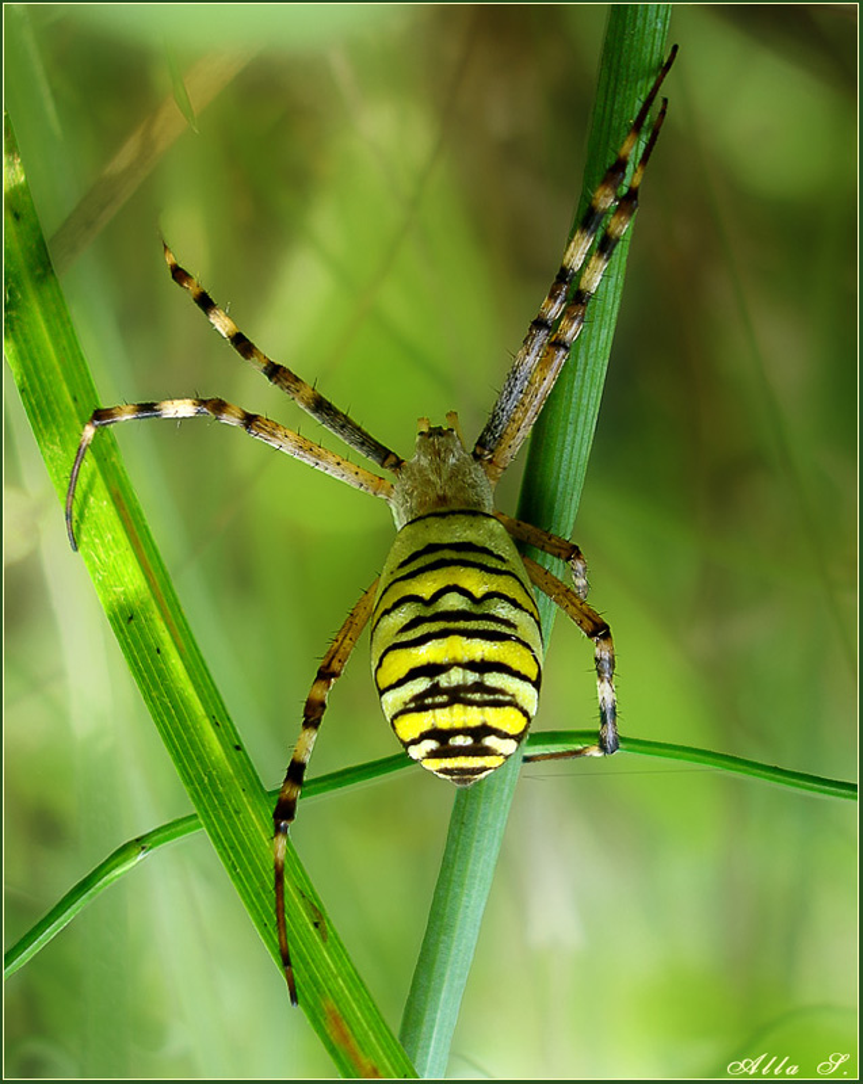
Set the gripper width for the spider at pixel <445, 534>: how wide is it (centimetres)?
2.1 cm.
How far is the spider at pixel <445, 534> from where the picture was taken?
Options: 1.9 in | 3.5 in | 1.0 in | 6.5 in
1.9 in
